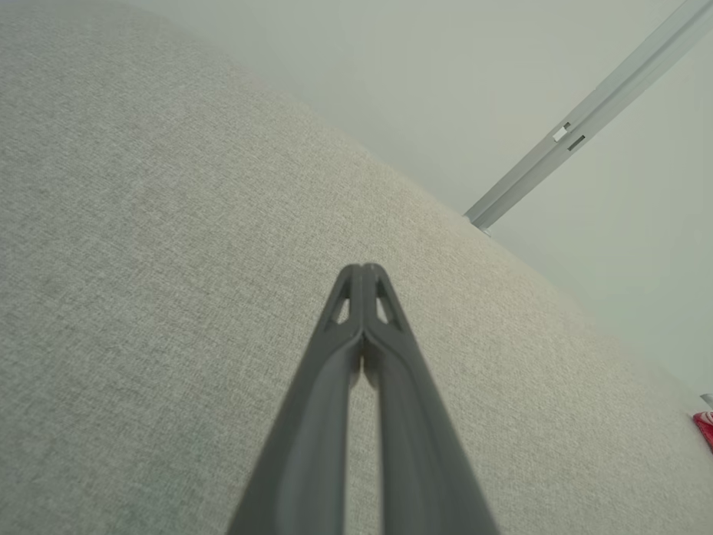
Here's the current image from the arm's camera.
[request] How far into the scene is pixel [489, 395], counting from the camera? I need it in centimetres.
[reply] 24.7
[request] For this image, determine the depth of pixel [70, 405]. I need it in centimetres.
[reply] 12.8
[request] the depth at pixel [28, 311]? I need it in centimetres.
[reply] 13.6
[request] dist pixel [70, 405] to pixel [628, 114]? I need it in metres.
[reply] 0.770
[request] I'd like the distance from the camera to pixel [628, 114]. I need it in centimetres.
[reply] 59.5
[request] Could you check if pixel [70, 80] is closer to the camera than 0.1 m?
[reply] no
